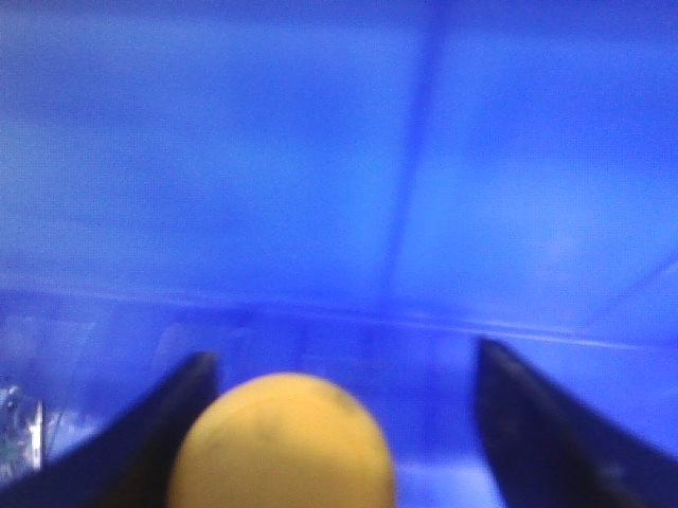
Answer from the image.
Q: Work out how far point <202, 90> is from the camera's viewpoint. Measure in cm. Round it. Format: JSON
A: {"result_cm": 8}
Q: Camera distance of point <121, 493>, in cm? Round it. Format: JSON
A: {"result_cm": 8}
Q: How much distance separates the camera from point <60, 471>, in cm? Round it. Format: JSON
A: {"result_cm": 7}
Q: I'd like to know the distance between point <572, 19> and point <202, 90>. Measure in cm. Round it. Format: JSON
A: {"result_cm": 6}
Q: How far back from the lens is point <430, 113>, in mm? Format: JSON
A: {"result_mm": 84}
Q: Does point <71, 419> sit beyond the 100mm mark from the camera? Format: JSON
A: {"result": true}
